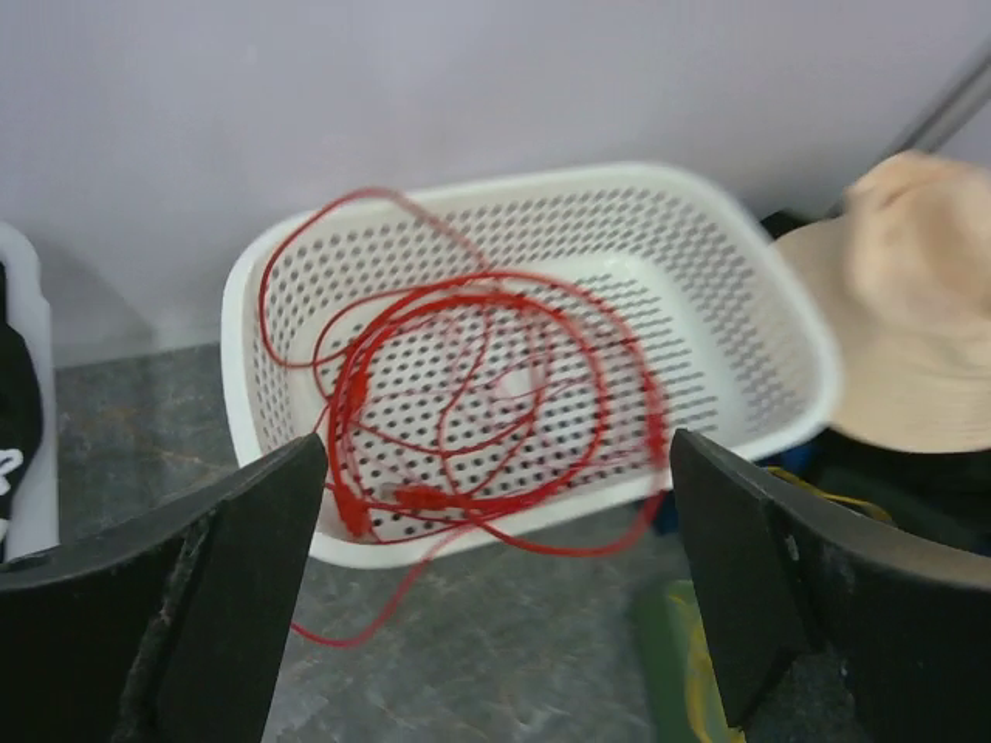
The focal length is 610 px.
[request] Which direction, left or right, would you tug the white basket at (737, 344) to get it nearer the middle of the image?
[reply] left
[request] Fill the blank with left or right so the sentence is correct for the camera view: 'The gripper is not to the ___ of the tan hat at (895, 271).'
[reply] right
